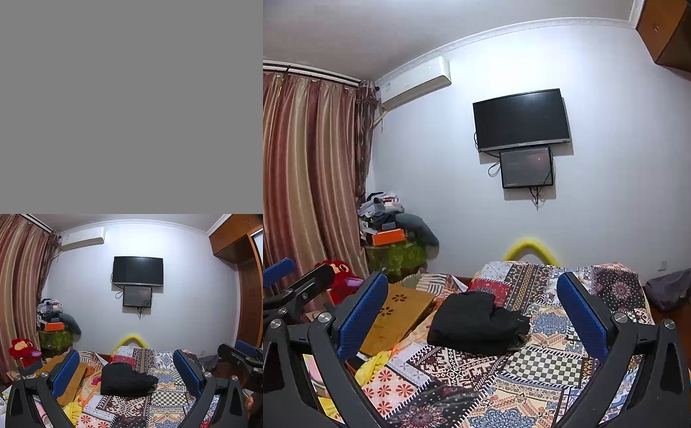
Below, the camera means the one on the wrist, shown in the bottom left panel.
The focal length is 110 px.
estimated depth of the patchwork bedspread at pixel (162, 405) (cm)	40.8
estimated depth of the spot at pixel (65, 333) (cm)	147.1
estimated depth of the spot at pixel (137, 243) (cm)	146.9
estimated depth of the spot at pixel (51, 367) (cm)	65.3
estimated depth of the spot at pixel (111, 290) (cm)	160.9
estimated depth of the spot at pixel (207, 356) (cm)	166.5
